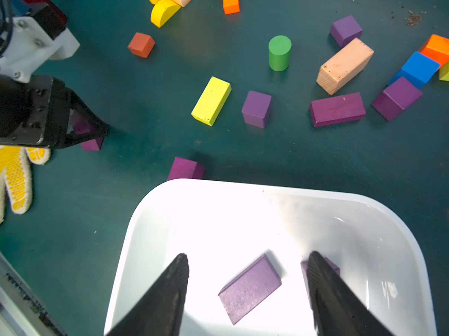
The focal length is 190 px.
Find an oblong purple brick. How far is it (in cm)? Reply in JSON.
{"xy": [250, 288], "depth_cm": 19.5}
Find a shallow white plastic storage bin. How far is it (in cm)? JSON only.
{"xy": [265, 187], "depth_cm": 16.8}
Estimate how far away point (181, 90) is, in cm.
28.8
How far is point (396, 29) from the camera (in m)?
0.27
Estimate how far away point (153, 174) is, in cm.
25.6
